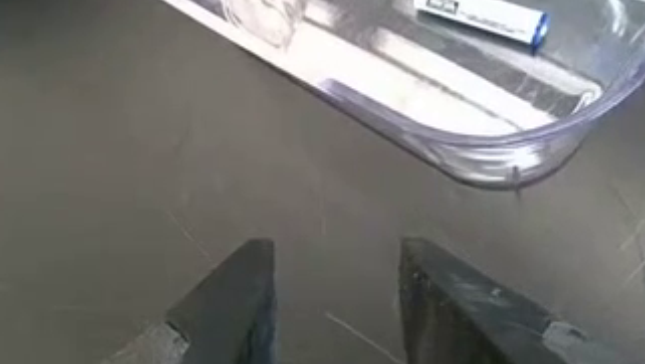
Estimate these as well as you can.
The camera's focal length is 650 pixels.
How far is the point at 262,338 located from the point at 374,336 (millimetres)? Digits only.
144
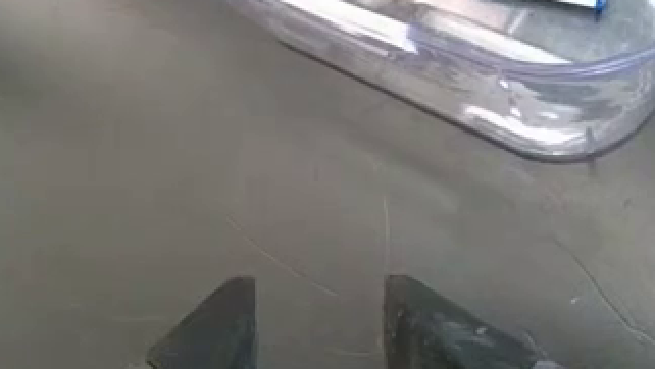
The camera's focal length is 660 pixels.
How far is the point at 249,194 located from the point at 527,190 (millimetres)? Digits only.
98
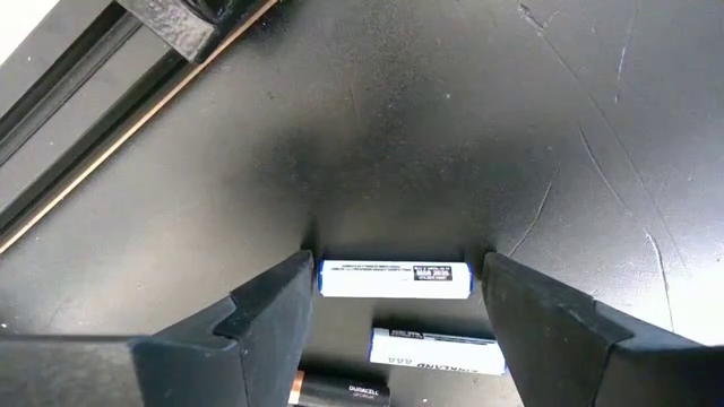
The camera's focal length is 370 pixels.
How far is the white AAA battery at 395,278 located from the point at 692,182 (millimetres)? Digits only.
90
